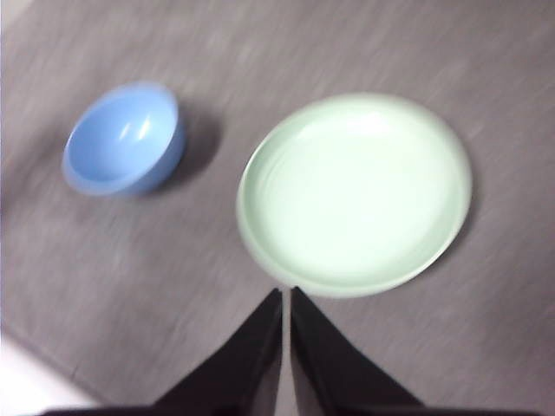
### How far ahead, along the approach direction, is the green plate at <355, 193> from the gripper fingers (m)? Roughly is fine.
0.24

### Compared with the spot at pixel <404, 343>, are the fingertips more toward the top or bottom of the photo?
top

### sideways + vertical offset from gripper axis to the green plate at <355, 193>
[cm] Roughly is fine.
right 7, down 5

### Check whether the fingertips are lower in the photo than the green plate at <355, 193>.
yes

